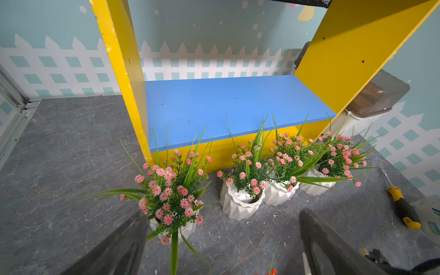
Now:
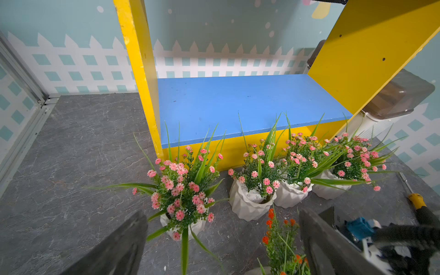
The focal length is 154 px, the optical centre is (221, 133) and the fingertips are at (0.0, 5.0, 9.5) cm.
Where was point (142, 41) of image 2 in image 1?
[126, 48]
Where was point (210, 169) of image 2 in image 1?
[198, 171]
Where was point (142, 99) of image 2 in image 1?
[127, 104]
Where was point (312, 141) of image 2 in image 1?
[298, 141]
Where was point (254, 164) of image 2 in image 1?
[242, 165]
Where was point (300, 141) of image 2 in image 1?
[286, 142]
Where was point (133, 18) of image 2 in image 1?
[114, 26]
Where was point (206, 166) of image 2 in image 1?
[194, 169]
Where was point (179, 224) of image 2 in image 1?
[168, 228]
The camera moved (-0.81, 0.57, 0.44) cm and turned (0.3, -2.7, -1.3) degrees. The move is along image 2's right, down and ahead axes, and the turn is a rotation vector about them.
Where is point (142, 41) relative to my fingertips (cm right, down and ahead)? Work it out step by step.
In image 1: (126, 48)
Lens distortion: small
Corrected for the turn = (126, 48) rotated by (-0.3, 2.7, 1.3) degrees = (138, 49)
Parallax in y = 49 - 41 = 8 px, too small to triangulate
Depth by eye ≈ 18.6 cm
Right of the camera ≈ -9.6 cm
Down from the camera ≈ -10.4 cm
Offset = (right, down, depth) - fingertips = (-9.6, -10.4, 18.6) - (0.0, 5.0, 9.5) = (-9.6, -15.4, 9.1) cm
Would closing now pinch that exact spot? no
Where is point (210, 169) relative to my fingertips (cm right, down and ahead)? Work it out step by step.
In image 1: (198, 171)
Lens distortion: small
Corrected for the turn = (198, 171) rotated by (-0.3, 2.7, 1.3) degrees = (204, 171)
Parallax in x = 204 - 210 = -6 px, too small to triangulate
Depth by eye ≈ 23.5 cm
Right of the camera ≈ -1.8 cm
Down from the camera ≈ 5.1 cm
Offset = (right, down, depth) - fingertips = (-1.8, 5.1, 23.5) - (0.0, 5.0, 9.5) = (-1.8, 0.1, 14.0) cm
Would closing now pinch that exact spot? no
